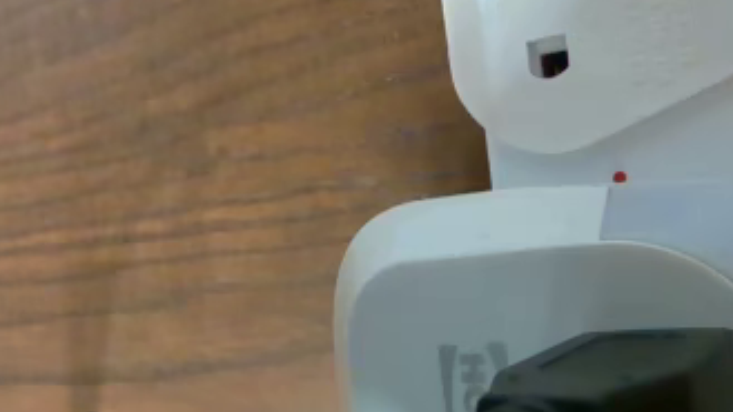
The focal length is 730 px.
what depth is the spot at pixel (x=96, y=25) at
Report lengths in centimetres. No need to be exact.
20
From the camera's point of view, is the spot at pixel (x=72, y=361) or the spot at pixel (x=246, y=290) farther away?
spot at pixel (x=72, y=361)
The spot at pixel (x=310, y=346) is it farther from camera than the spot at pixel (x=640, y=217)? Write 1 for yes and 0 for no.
1
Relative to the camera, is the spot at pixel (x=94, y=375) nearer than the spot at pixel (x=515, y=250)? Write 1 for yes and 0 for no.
0
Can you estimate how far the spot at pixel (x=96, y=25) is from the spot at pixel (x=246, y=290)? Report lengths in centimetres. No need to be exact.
8
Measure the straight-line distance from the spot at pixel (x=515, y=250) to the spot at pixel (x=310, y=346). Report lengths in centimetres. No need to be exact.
9
